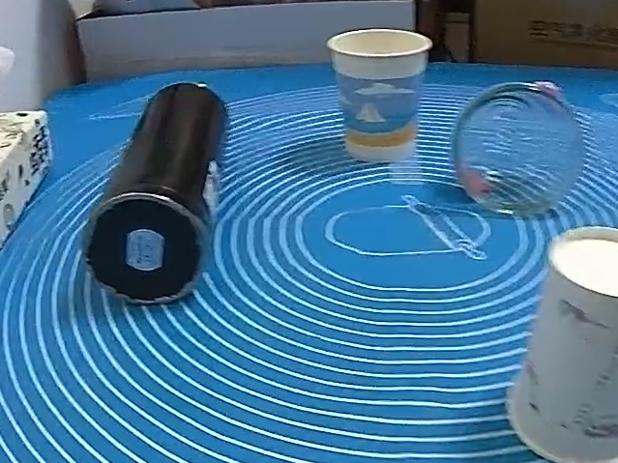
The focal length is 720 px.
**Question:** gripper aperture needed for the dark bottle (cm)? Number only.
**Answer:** 5.9

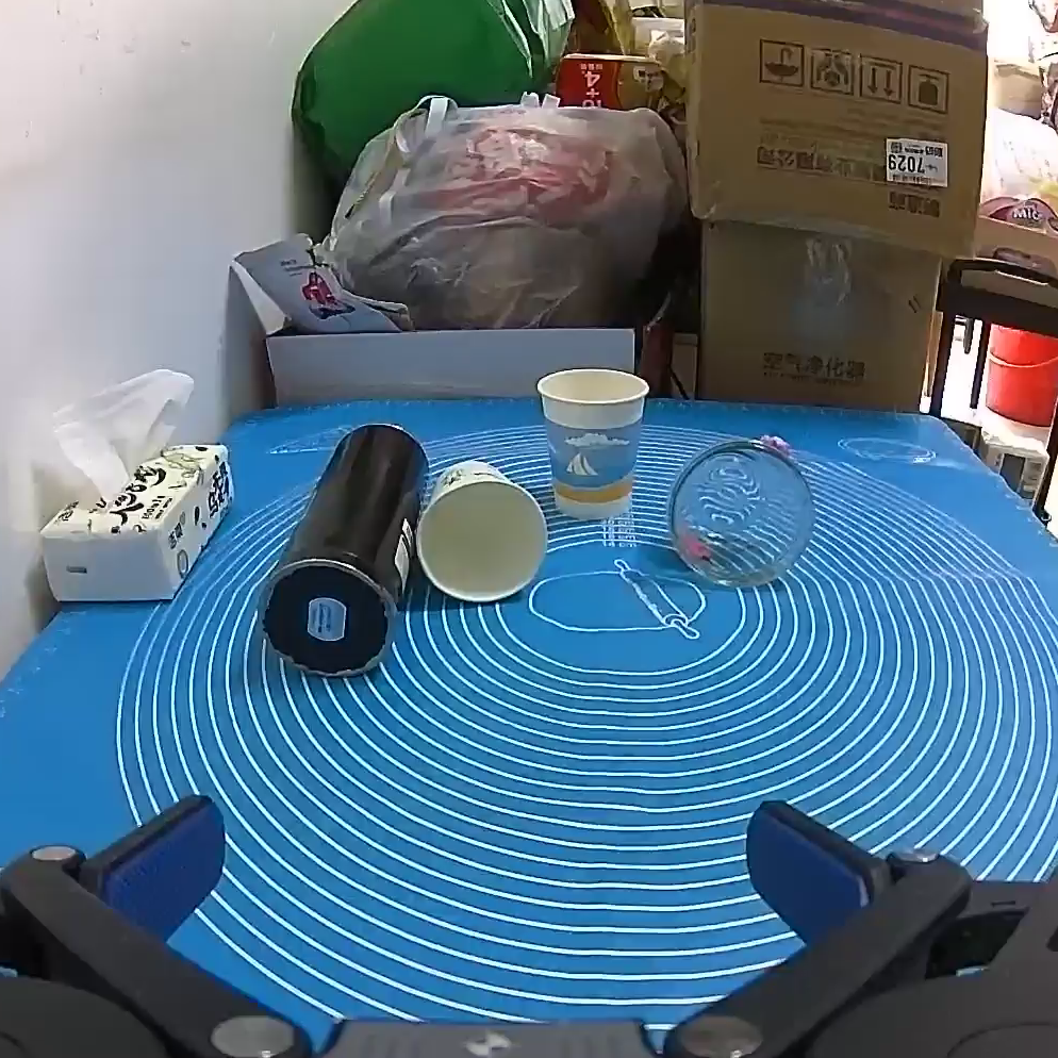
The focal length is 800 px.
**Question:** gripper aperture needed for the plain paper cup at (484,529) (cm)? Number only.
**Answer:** 6.9

